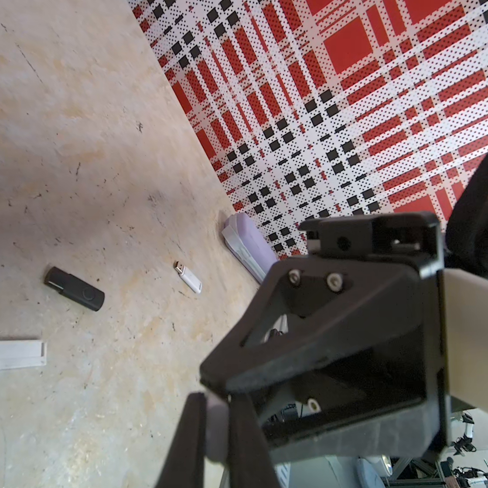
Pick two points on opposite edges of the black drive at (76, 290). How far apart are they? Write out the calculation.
Real size ≈ 5.6 cm
Endpoints: (45, 273), (103, 304)
Apparent size = √((103 − 45)² + (304 − 273)²) = 66 px
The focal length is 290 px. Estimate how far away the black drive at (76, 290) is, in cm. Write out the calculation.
Distance = focal length × real size ÷ apparent size = 290 × 5.6 ÷ 66 = 24.6 cm
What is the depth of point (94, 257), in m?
0.303
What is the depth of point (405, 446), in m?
0.109
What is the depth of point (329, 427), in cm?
10.1
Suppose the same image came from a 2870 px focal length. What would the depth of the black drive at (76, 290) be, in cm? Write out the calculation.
Distance = focal length × real size ÷ apparent size = 2870 × 5.6 ÷ 66 = 243.5 cm
